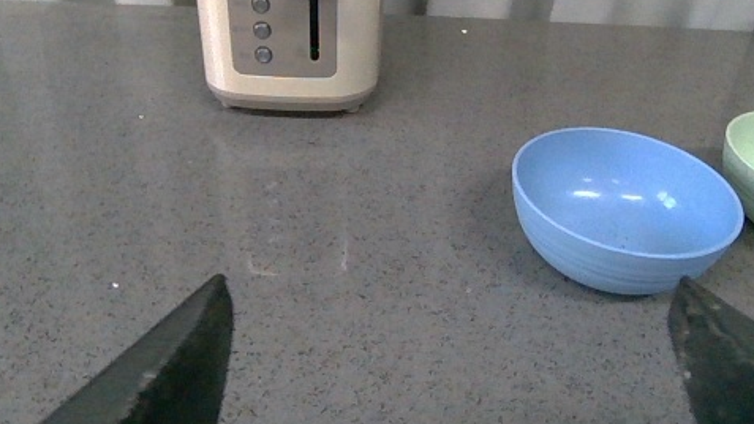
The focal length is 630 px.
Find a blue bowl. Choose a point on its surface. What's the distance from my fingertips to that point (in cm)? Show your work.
Where the fingertips would meet: pixel (440, 298), depth ≈ 10.2 cm
Blue bowl: pixel (618, 208), depth ≈ 42.7 cm
Ahead = object depth − fingertip depth = 42.7 − 10.2 = 32.5 cm
Right of the fingertips ≈ 15.0 cm
Down from the fingertips ≈ 0.7 cm
Straight-line distance = √(ahead² + right² + down²) = √(32.5² + 15.0² + 0.7²) = 35.8 cm
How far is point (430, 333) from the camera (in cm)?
34.2
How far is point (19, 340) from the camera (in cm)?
32.6
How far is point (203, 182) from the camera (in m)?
0.457
